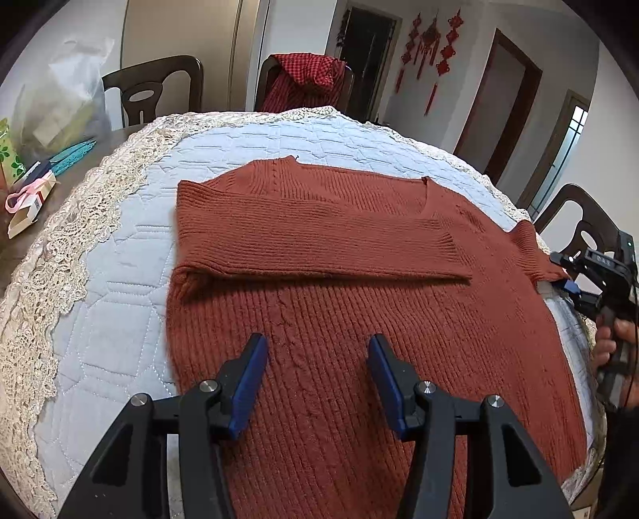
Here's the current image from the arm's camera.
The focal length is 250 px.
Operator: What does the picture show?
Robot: A partly folded rust-red sweater lies on a table with a pale blue, lace-edged cover, with black and blue grippers around it and chairs behind.
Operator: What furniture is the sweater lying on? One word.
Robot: Table
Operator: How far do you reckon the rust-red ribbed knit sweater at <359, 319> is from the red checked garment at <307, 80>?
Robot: 95.0 cm.
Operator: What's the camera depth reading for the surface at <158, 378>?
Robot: 9.9 cm.
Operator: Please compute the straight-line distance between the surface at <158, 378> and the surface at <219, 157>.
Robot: 25.7 cm.
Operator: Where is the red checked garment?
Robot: It is draped over the back of a chair behind the table.
